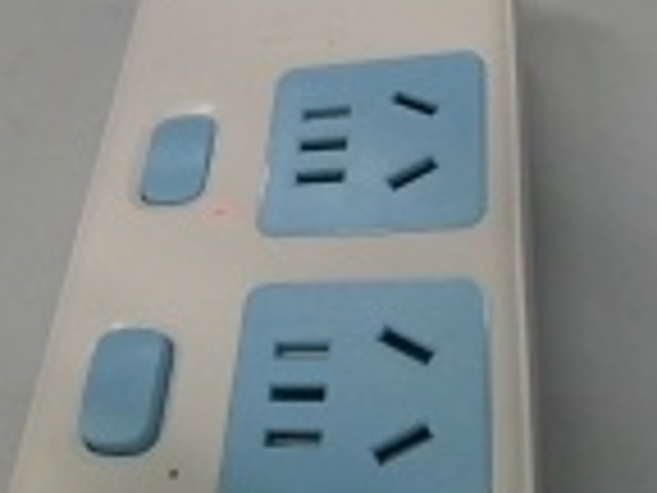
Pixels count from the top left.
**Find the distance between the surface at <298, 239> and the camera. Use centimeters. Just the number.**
14.9

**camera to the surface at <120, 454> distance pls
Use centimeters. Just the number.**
13.6

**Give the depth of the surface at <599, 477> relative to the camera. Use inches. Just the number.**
6.0

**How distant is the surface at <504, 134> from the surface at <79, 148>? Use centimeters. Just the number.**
9.8

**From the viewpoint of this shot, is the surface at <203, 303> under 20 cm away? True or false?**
True.

